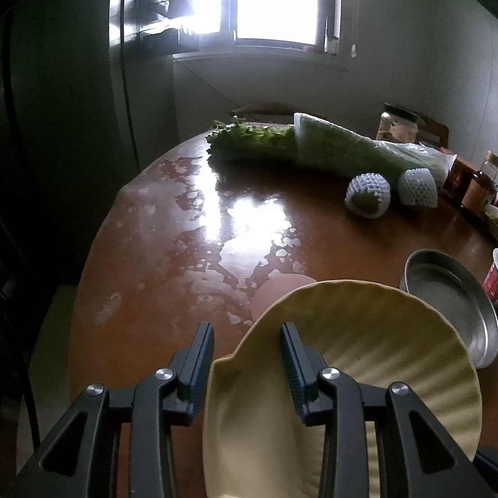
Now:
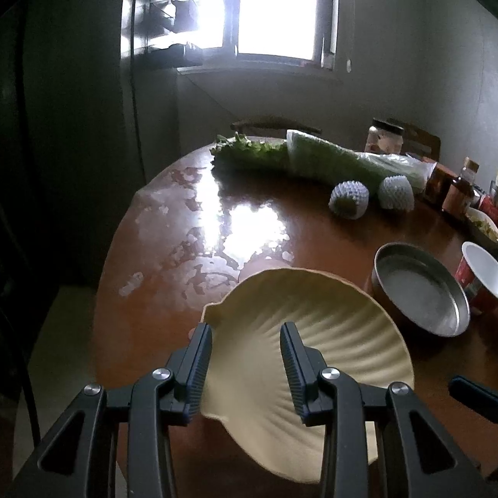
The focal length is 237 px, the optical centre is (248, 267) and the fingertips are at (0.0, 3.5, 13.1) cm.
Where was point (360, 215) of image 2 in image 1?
[381, 213]
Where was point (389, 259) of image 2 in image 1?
[418, 268]
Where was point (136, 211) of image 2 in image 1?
[118, 212]
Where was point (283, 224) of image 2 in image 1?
[292, 225]
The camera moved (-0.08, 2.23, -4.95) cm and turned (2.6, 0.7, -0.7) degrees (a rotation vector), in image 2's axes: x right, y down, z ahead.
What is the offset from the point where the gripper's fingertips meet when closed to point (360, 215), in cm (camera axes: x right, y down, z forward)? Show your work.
In image 1: (381, 213)
Lens distortion: too large to triangulate
Estimated depth ~ 30.0 cm
Right of the camera ~ 15.8 cm
Down from the camera ~ -7.4 cm
Offset = (right, down, depth) - fingertips = (15.8, -7.4, 30.0) - (0.0, 3.5, 13.1) = (15.8, -10.9, 16.9) cm
Between the fingers? no
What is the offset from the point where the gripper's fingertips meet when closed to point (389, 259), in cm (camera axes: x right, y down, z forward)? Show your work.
In image 1: (418, 268)
Lens distortion: too large to triangulate
Estimated depth ~ 24.6 cm
Right of the camera ~ 16.9 cm
Down from the camera ~ -1.0 cm
Offset = (right, down, depth) - fingertips = (16.9, -1.0, 24.6) - (0.0, 3.5, 13.1) = (16.9, -4.5, 11.5) cm
Between the fingers? no
